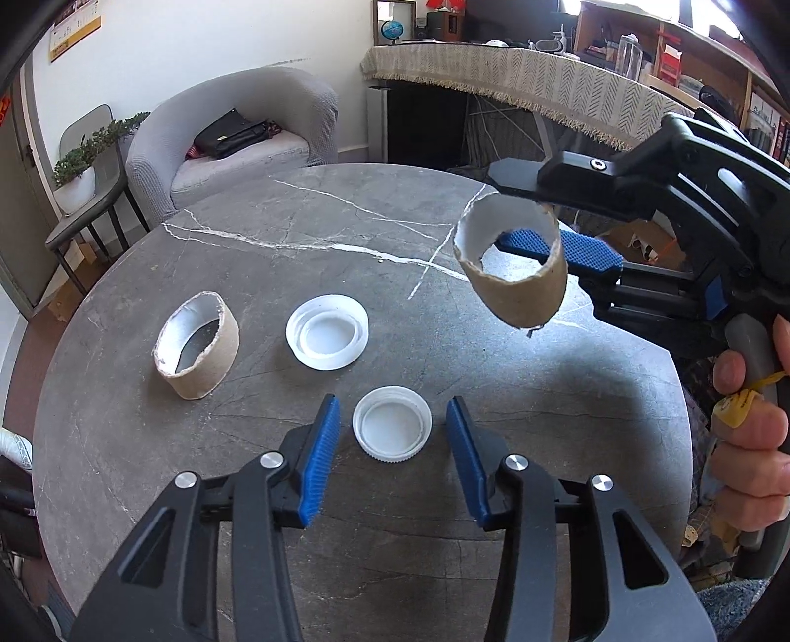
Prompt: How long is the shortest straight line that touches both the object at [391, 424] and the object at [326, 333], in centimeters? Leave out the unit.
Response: 2

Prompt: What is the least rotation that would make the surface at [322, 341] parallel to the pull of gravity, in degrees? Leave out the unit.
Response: 83

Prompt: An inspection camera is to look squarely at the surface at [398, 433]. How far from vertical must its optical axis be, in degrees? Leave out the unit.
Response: 0

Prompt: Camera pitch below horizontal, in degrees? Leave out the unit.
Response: 51

